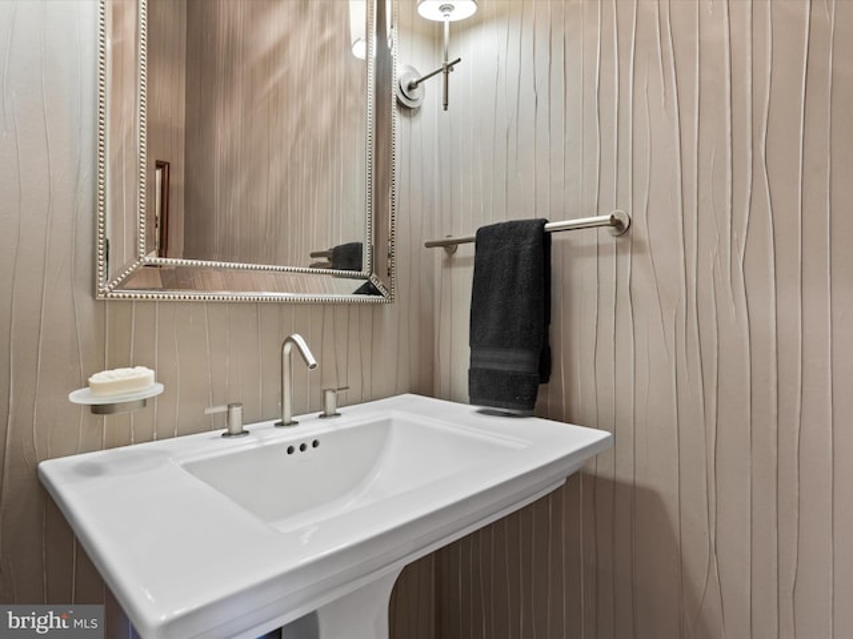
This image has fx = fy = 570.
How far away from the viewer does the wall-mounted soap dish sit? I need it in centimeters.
Approximately 77.9 centimeters.
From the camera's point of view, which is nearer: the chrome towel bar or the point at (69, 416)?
The point at (69, 416) sits closer.
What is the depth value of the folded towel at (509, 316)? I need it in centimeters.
109.7 centimeters, roughly.
